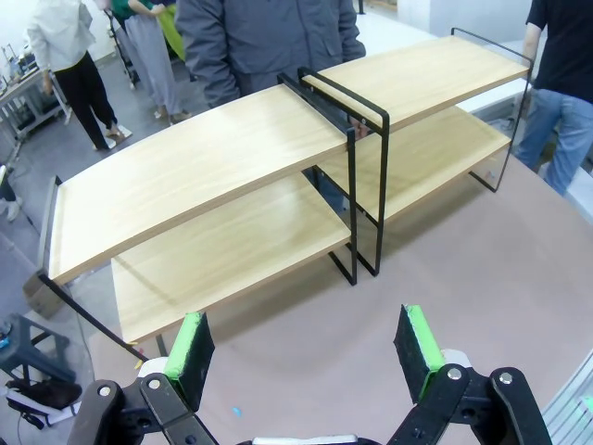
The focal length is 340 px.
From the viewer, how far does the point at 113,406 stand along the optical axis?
79mm

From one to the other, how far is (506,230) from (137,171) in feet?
2.444

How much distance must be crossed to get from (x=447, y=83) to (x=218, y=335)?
23.61 inches

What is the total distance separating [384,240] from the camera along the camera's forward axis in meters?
0.700

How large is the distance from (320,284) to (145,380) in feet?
1.899

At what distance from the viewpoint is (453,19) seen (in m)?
1.539

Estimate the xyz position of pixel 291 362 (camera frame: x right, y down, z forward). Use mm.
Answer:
(-9, 240, 565)

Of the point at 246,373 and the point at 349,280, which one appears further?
the point at 349,280

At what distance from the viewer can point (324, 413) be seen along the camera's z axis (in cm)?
50.1

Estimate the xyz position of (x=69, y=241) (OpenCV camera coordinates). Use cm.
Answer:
(-28.6, 1.8, 35.8)

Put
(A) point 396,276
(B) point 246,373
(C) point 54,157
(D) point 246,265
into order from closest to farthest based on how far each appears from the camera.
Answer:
(D) point 246,265 → (B) point 246,373 → (A) point 396,276 → (C) point 54,157

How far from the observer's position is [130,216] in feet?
1.195

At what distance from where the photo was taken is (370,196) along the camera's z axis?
0.572 metres

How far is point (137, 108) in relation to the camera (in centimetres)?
274.2

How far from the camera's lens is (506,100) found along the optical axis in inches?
46.16

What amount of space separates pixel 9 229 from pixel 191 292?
278.4cm

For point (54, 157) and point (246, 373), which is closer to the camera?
point (246, 373)

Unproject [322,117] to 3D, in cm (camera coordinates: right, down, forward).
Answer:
(3.5, -14.3, 42.1)

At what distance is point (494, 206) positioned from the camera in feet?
2.343

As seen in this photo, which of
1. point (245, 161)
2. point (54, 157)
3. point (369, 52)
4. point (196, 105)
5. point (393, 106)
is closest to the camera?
point (245, 161)

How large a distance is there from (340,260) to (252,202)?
21.9 centimetres

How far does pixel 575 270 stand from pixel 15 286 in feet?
9.213
